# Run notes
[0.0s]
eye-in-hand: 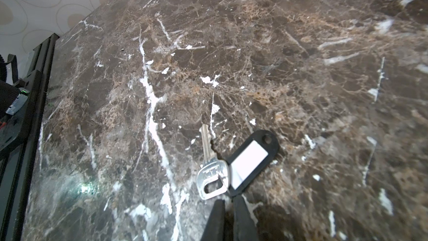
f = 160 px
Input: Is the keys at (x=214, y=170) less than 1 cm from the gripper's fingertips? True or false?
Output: False.
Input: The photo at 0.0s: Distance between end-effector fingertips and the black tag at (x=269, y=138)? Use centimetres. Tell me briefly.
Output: roughly 4.8 cm
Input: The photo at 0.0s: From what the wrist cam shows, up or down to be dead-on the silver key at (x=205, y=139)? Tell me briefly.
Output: Up from the camera's view.
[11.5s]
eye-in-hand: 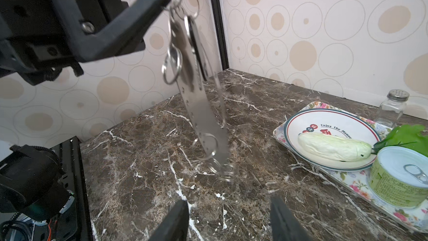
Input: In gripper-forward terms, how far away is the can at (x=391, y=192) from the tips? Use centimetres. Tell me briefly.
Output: Approx. 12.3 cm.
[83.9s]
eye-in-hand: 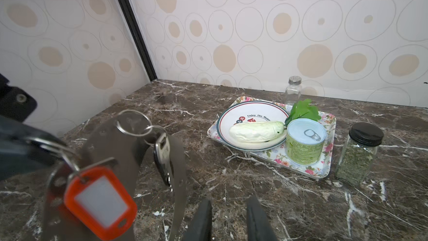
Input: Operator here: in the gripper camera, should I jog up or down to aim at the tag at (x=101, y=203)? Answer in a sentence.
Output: Shift up, then it points at the tag at (x=101, y=203).
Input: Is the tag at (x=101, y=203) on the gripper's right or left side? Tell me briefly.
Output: Going by the photo, left.
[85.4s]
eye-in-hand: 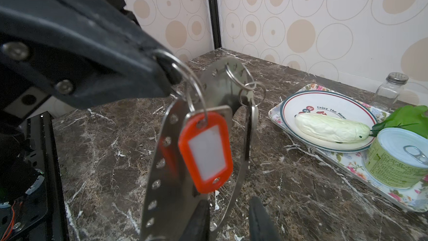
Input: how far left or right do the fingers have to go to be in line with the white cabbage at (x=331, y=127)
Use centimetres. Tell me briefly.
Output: 19.8 cm right, approximately.
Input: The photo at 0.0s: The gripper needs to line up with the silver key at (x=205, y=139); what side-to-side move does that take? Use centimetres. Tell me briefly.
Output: Roughly 1.9 cm left for the silver key at (x=205, y=139).
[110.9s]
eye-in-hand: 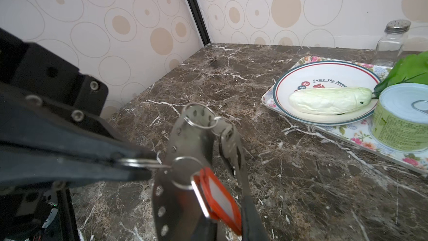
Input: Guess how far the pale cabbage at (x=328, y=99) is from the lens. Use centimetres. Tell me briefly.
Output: Somewhere near 28.5 cm.
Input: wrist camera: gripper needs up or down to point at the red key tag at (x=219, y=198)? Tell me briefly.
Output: Should be up.
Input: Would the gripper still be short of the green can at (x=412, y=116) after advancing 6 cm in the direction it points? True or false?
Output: True.
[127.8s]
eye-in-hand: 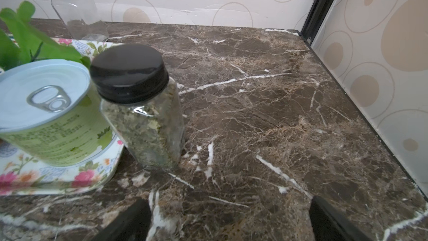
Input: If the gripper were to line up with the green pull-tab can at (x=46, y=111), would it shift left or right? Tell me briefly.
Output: left
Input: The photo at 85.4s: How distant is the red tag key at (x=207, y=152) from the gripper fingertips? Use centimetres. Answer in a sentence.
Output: That's about 4.7 cm.
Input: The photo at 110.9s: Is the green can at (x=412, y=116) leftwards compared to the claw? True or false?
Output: False.
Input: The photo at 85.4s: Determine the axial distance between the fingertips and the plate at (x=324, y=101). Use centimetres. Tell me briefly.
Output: Estimated 33.8 cm.
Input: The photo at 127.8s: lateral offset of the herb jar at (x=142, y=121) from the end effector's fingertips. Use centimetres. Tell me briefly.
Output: 5.9 cm left.
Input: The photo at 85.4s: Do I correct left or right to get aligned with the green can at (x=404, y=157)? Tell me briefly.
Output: Right, no doubt.
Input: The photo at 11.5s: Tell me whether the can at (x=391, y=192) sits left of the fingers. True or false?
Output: False.
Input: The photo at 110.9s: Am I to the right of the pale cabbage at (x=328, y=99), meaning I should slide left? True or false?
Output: False.
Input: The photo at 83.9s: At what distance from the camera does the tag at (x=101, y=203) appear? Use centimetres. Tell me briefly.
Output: 8.5 cm from the camera.
